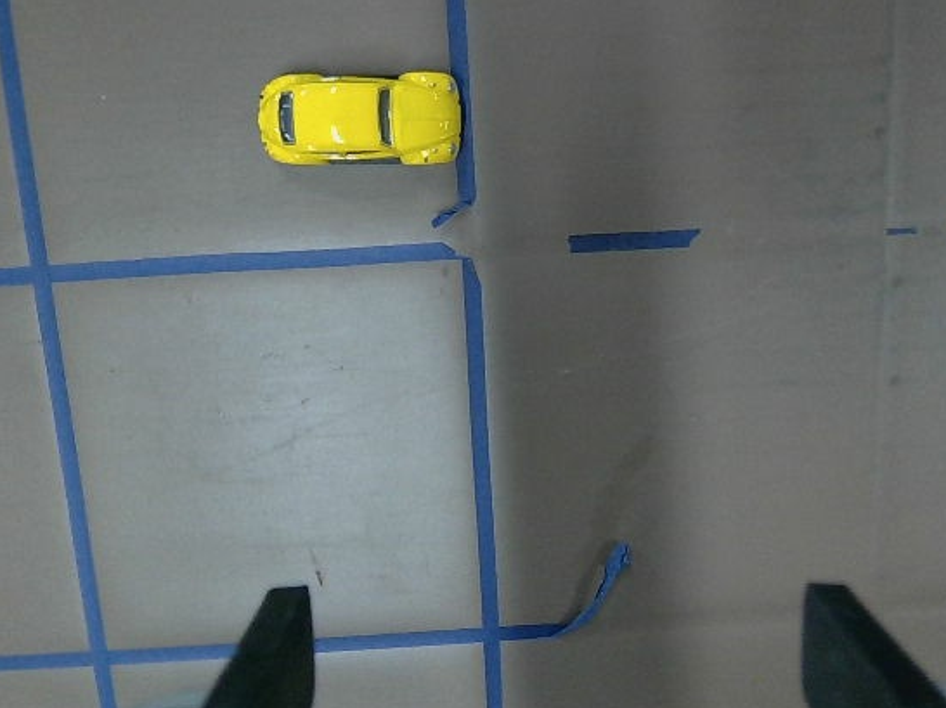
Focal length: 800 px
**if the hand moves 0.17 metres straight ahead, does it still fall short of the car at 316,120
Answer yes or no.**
Yes.

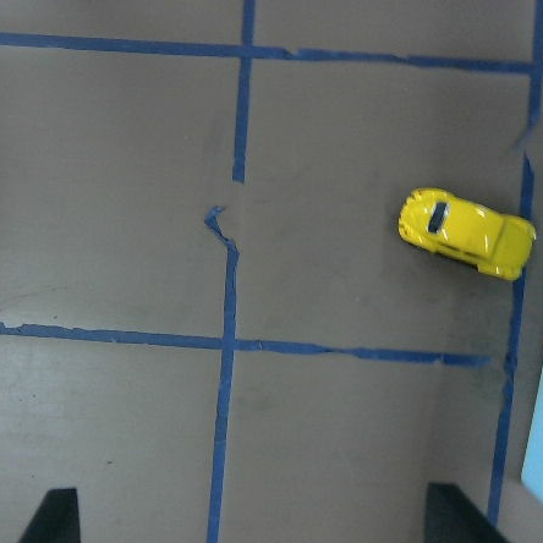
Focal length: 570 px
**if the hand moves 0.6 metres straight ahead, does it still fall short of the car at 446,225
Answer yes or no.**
No.

